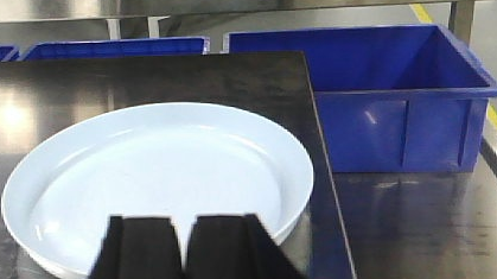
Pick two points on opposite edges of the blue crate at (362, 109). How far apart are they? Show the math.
Physical size ≈ 29.5 cm
Edge pixels: (361, 27), (364, 171)
Size in pixels = √((364 − 361)² + (171 − 27)²) = 144 px
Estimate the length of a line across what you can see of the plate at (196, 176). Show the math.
Physical size ≈ 18.3 cm
Edge pixels: (3, 217), (307, 153)
Size in pixels = √((307 − 3)² + (217 − 153)²) = 311 px
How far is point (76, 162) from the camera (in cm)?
40.7
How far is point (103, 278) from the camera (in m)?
0.094
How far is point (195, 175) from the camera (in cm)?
38.3
